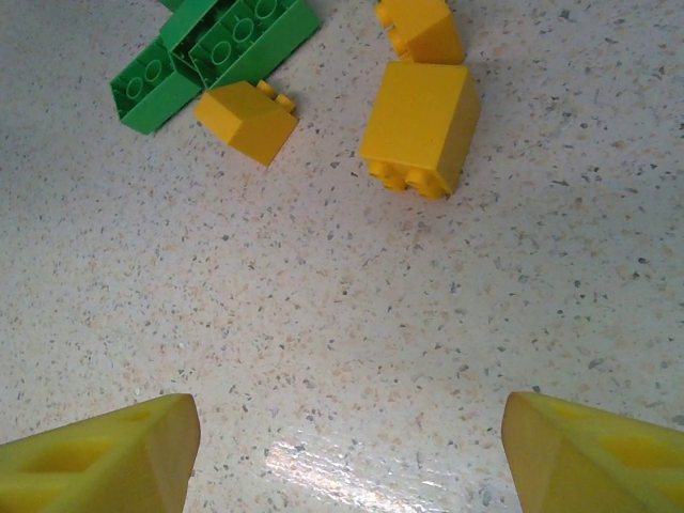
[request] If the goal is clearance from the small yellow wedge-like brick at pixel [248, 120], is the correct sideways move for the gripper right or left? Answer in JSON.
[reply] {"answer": "right"}
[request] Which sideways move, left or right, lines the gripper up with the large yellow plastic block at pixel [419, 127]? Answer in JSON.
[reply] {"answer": "right"}
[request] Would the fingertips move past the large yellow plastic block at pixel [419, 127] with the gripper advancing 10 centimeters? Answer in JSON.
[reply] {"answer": true}
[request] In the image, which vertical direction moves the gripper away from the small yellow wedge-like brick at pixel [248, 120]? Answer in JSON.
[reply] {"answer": "down"}
